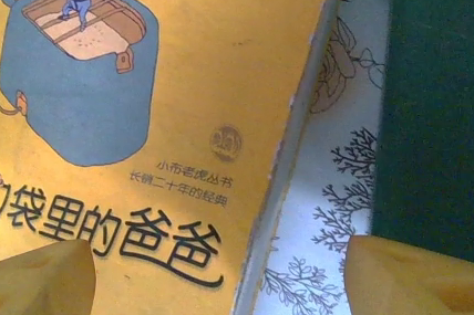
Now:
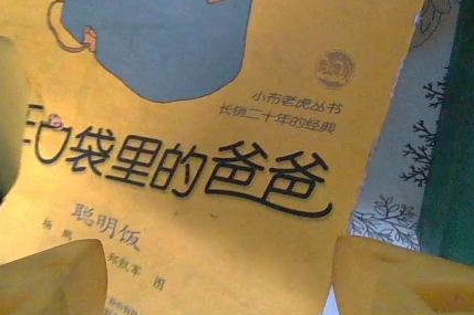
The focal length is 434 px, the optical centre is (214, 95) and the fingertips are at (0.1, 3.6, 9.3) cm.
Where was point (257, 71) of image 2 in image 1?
[161, 141]
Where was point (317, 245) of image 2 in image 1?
[212, 314]
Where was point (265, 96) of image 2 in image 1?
[168, 165]
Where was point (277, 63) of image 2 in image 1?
[178, 134]
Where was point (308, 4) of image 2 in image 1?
[203, 78]
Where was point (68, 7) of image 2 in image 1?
[2, 72]
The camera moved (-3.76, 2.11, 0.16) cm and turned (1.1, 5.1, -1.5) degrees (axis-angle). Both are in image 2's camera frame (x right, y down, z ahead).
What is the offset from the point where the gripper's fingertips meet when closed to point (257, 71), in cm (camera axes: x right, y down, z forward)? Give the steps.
Same point in image 1: (161, 141)
Lens distortion: small
With the camera's turn undone = (161, 141) rotated by (-1.1, -5.1, 1.5) degrees = (120, 148)
Shift in x = 120 - 257 = -137 px
Pixels from centre = 120 - 214 = -94 px
Depth = (focal length * move right - pixels from centre * move ahead) / shift = (434 * (-3.76) - (-94) * 0.16) / (-137) = (-1631.84 - (-15.04)) / (-137) = -1616.8 / (-137) = 11.8 cm
Right of the camera = (x - centre x) * depth / focal length = (257 - 214) * 11.8 / 434 = 1.2 cm
Down from the camera = (y - centre y) * depth / focal length = (71 - 95) * 11.8 / 434 = -0.7 cm
From the fingertips = (right, down, depth) - fingertips = (1.2, -0.7, 11.8) - (0.1, 3.6, 9.3) = (1.1, -4.3, 2.5) cm
Is that point where the fingertips would close? no
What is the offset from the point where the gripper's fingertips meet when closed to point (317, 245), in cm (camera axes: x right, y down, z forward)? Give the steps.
Same point in image 1: (212, 314)
Lens distortion: small
With the camera's turn undone = (212, 314) rotated by (-1.1, -5.1, 1.5) degrees = (167, 325)
Shift in x = 167 - 317 = -150 px
Pixels from centre = 167 - 214 = -47 px
Depth = (focal length * move right - pixels from centre * move ahead) / shift = (434 * (-3.76) - (-47) * 0.16) / (-150) = (-1631.84 - (-7.52)) / (-150) = -1624.32 / (-150) = 10.8 cm
Right of the camera = (x - centre x) * depth / focal length = (317 - 214) * 10.8 / 434 = 2.6 cm
Down from the camera = (y - centre y) * depth / focal length = (245 - 95) * 10.8 / 434 = 3.7 cm
From the fingertips = (right, down, depth) - fingertips = (2.6, 3.7, 10.8) - (0.1, 3.6, 9.3) = (2.5, 0.1, 1.5) cm
Is that point where the fingertips would close? maybe
